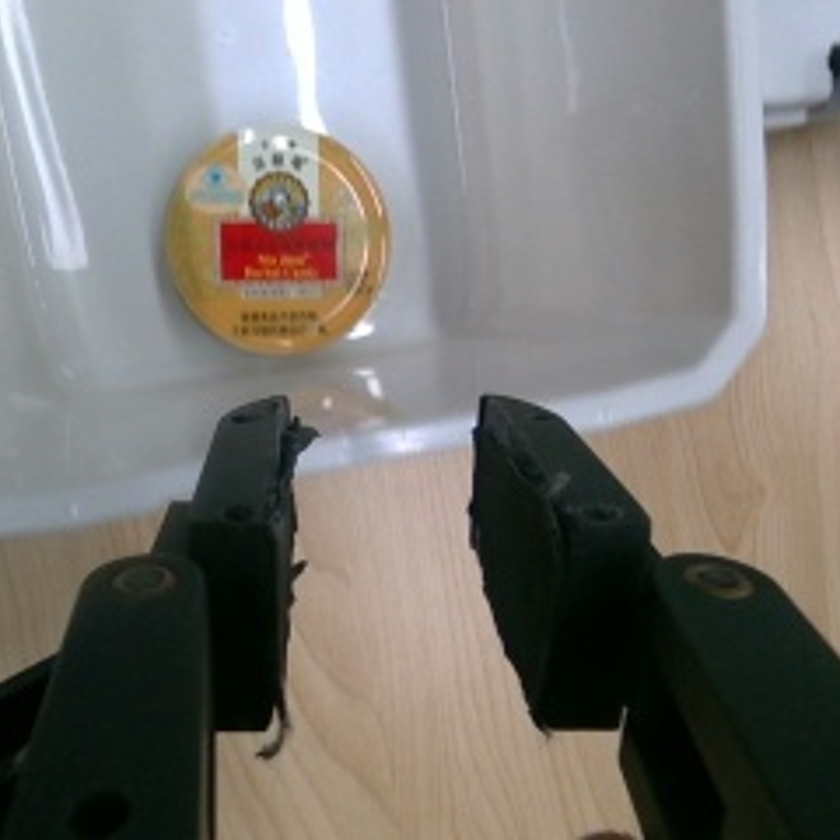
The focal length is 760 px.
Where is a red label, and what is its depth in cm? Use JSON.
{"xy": [267, 257], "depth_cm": 23.2}
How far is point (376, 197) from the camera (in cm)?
23.5
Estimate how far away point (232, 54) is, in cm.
24.6
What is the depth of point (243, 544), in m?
0.08
